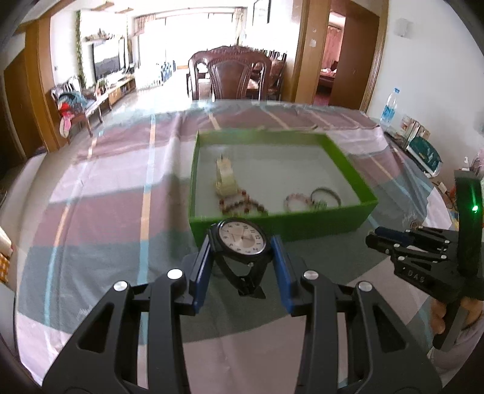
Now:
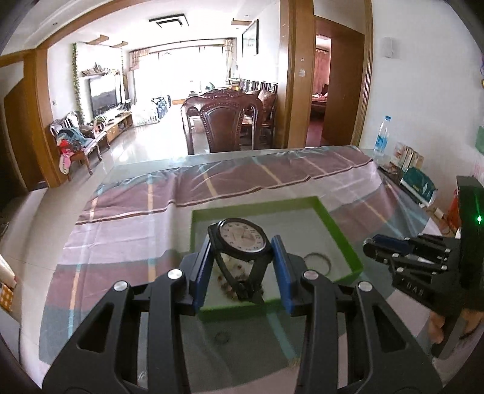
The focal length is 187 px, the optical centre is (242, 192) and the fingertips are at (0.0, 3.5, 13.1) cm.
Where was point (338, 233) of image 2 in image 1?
[347, 165]
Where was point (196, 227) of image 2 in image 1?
[199, 153]
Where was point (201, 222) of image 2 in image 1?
[203, 148]
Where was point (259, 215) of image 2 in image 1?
[267, 145]
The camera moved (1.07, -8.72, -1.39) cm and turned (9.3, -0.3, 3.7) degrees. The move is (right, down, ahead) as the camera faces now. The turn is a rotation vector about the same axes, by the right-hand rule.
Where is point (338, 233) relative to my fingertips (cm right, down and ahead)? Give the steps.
Match in image 1: (347, 165)
Lens distortion: too large to triangulate
Estimated depth ≈ 31.7 cm
Right of the camera ≈ 18.5 cm
Down from the camera ≈ 7.8 cm
Offset = (right, down, depth) - fingertips = (18.5, 7.8, 31.7) - (0.0, 3.5, 13.1) = (18.5, 4.3, 18.6) cm
Would the fingertips close on that exact spot? no
